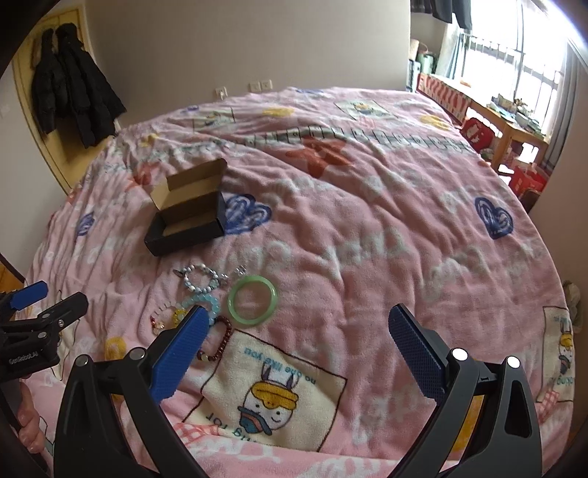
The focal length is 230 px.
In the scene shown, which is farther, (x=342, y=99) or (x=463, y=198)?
(x=342, y=99)

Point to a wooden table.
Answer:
[511,125]

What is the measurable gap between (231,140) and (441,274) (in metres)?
0.630

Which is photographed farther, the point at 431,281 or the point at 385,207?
the point at 385,207

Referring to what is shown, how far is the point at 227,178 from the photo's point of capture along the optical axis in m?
0.472

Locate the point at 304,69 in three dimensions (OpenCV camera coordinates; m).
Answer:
(0.063, -1.363, 1.393)

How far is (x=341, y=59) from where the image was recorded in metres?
1.305

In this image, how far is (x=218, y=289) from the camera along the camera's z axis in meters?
0.330

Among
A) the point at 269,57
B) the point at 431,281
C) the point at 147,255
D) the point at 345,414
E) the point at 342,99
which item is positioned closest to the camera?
the point at 345,414

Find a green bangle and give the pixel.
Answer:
(252,300)

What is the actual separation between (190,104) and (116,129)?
0.905 meters

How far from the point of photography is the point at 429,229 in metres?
0.350

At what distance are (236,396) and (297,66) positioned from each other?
194.9cm

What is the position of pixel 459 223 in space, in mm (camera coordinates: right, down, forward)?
(312, -38, 350)

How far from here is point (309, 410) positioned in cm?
21.8

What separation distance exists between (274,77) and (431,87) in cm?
128.5

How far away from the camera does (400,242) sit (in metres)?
0.343

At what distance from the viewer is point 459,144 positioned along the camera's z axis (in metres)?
0.518

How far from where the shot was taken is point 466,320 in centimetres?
24.7
